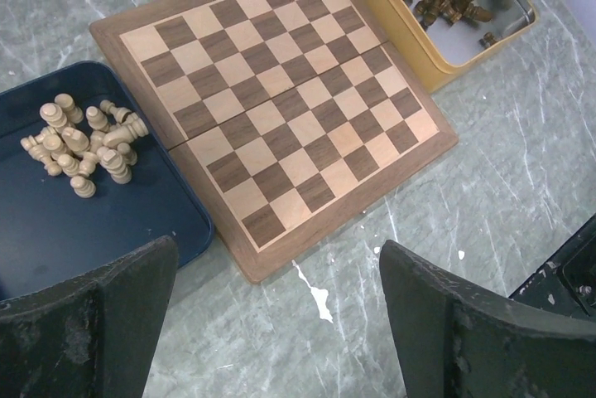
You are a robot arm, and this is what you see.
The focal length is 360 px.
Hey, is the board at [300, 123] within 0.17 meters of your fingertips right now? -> No.
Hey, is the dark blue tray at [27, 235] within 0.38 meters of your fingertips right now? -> Yes.
